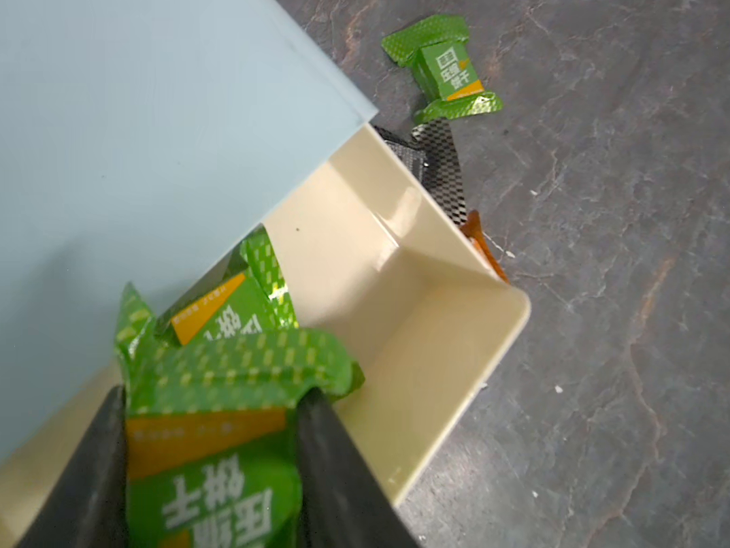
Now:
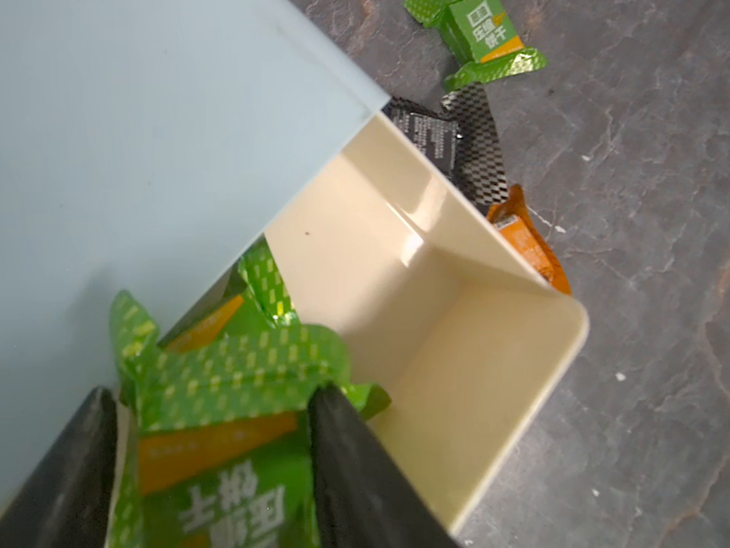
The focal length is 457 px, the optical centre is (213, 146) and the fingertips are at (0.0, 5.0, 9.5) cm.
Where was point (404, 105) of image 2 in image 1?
[380, 132]
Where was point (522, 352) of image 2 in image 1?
[473, 338]
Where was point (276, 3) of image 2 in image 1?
[286, 24]
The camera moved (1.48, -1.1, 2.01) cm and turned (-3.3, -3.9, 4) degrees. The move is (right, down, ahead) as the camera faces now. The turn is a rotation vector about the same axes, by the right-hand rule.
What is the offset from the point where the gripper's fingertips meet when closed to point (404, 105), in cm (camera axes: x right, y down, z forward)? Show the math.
Match in image 1: (380, 132)
Lens distortion: small, but non-square pixels can throw off triangulation
Depth by eye ≈ 28.1 cm
Right of the camera = (x - centre x) · depth / focal length = (404 - 213) · 28.1 / 457 = 11.7 cm
Down from the camera = (y - centre y) · depth / focal length = (105 - 146) · 28.1 / 457 = -2.5 cm
From the fingertips = (right, down, depth) - fingertips = (11.7, -2.5, 28.1) - (0.0, 5.0, 9.5) = (11.7, -7.5, 18.6) cm
Between the fingers? no
